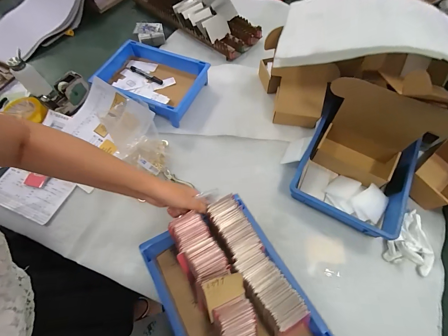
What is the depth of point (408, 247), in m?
0.523
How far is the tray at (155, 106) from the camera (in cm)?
74.5
